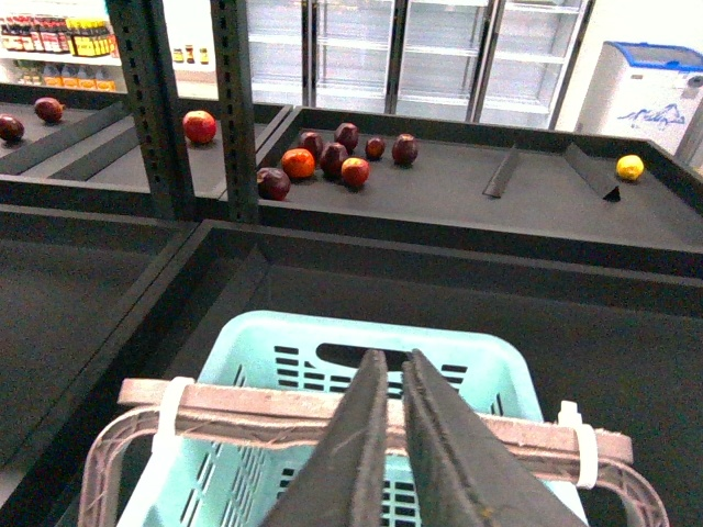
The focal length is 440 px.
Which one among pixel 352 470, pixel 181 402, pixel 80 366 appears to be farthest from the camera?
pixel 80 366

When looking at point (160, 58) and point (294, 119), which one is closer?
point (160, 58)

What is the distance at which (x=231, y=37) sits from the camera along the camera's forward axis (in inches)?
25.48

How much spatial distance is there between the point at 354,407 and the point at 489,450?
0.077 ft

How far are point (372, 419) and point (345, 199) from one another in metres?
1.031

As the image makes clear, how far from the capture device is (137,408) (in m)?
0.213

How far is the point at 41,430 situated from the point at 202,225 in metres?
0.436

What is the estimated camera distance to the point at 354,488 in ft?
0.204

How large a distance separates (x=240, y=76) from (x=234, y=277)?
0.327 m

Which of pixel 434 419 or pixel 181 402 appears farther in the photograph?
pixel 181 402

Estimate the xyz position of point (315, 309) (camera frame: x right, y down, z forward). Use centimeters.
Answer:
(-5.9, 6.7, 73.5)

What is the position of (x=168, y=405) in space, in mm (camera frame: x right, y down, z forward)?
(-88, 66, 209)

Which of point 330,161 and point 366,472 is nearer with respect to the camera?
point 366,472

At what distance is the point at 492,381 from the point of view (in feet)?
1.390

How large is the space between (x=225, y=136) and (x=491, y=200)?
2.255ft

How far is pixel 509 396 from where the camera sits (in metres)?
0.390

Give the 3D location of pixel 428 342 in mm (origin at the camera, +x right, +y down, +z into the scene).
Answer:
(75, 70, 421)

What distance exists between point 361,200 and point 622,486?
0.925 meters

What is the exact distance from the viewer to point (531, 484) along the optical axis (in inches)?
2.47

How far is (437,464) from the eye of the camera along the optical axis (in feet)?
0.223

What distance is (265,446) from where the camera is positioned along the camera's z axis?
0.209m

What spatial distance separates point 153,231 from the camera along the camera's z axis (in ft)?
2.684

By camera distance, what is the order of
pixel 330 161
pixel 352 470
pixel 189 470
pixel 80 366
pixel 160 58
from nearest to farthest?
pixel 352 470 < pixel 189 470 < pixel 80 366 < pixel 160 58 < pixel 330 161
